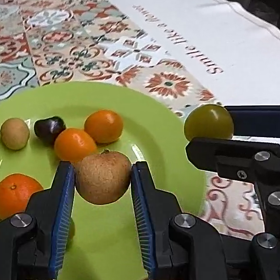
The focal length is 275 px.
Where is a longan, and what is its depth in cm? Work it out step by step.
Pixel: (15, 134)
Opposite edges: (14, 118), (14, 151)
Size in the image = 151 - 118 = 33 px
Actual size ≈ 3.0 cm
Depth = focal length × actual size / size in the image = 275 × 3.0 / 33 = 25.0 cm
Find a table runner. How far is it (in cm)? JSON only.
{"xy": [61, 37], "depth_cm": 43.8}
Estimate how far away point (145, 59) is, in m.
0.380
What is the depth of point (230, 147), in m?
0.116
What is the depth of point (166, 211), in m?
0.085
